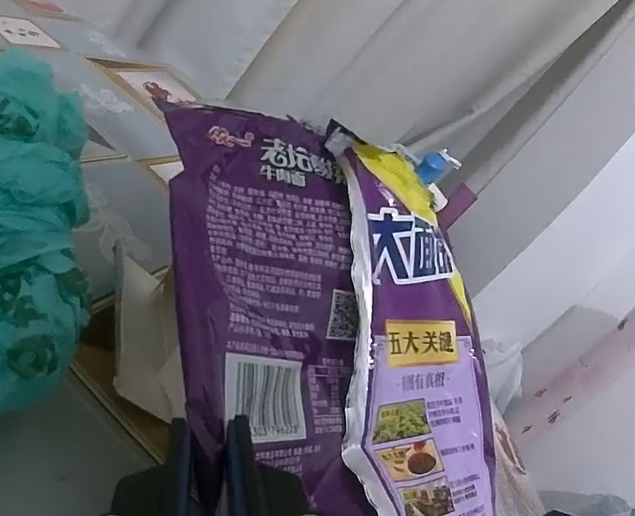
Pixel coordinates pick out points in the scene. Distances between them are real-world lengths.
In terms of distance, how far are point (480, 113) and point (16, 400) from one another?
162.3cm

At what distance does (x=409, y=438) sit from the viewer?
181 millimetres

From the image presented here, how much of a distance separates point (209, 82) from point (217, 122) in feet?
3.153

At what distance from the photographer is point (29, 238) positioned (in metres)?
0.109

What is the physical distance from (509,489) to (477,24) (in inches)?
50.79

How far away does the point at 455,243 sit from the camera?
158.2 cm

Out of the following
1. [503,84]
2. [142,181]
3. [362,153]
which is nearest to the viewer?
[362,153]

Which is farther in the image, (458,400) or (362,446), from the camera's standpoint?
(458,400)

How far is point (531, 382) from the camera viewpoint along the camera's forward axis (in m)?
1.703

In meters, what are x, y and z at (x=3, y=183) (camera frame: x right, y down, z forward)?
(-0.080, -0.022, 0.107)

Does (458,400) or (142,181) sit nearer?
(458,400)

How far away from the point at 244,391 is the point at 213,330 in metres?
0.019

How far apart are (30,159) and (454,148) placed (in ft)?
5.372

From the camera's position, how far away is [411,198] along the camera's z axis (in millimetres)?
217

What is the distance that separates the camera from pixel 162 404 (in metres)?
0.153

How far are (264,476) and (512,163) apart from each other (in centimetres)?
162.4

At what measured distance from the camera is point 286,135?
0.568 feet

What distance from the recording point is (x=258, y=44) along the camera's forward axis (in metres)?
1.016

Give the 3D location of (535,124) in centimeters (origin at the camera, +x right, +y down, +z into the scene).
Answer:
(75.1, -45.4, 149.5)

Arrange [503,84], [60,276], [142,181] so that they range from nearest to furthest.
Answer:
[60,276] < [142,181] < [503,84]

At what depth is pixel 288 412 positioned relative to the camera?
140 mm

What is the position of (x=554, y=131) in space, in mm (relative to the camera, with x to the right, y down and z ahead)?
(793, -422, 1442)

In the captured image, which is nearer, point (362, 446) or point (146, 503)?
point (146, 503)
